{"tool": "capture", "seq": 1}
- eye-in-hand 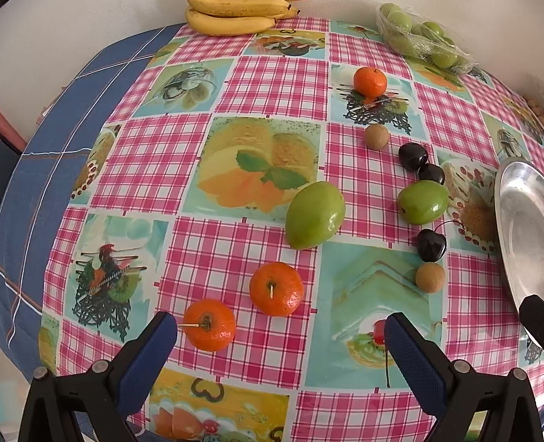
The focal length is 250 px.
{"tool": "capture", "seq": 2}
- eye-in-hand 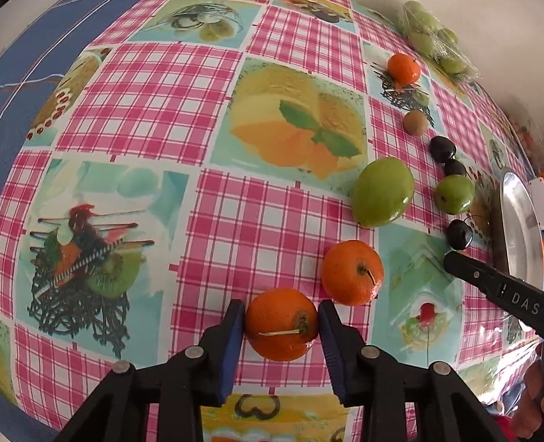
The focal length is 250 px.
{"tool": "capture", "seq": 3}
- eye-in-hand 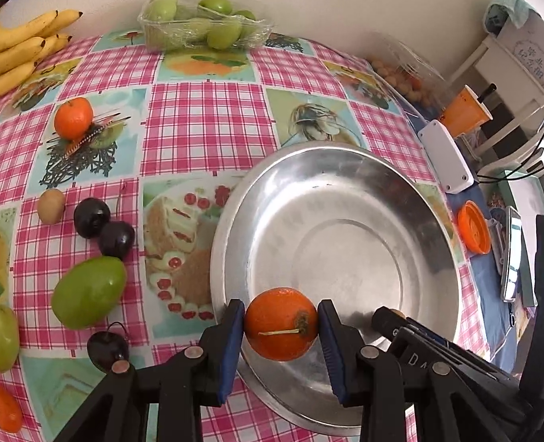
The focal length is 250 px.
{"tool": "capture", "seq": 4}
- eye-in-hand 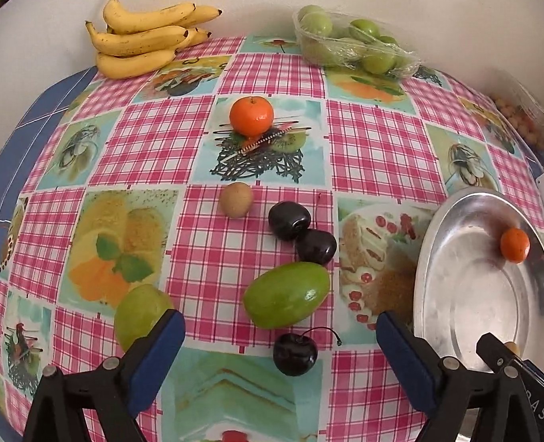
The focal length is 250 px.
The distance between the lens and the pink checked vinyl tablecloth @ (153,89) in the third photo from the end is 15.3 cm.
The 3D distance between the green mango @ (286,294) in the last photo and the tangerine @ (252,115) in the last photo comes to 15.2 cm.
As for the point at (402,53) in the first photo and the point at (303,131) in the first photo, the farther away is the point at (402,53) in the first photo.
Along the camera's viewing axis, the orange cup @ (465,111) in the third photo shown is 31.3 cm out.
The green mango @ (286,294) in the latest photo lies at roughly 13.4 cm from the camera.
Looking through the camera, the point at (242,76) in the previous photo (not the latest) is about 25.5 cm away.
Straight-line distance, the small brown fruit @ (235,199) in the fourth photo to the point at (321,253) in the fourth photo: 7.0 cm.
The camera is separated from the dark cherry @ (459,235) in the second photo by 16.9 cm.
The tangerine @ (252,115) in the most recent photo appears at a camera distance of 20.1 cm.
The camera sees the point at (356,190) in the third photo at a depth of 22.7 cm.
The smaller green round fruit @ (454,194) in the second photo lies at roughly 16.5 cm from the camera.
